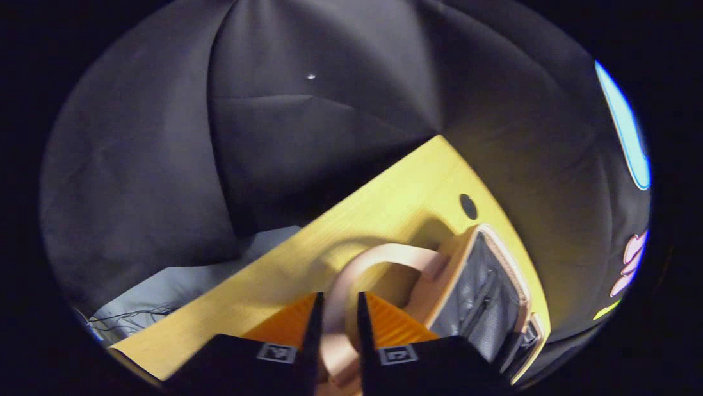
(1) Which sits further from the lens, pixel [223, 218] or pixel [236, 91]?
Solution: pixel [223, 218]
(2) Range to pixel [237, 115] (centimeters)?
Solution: 26.8
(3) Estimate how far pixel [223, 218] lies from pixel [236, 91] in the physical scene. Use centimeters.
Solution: 30.0
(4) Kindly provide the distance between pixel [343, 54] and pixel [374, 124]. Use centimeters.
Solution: 17.5
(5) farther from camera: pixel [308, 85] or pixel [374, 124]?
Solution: pixel [374, 124]
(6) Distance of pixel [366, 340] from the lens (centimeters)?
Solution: 7.5
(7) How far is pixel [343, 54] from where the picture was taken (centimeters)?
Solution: 24.9
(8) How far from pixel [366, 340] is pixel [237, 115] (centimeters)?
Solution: 35.4
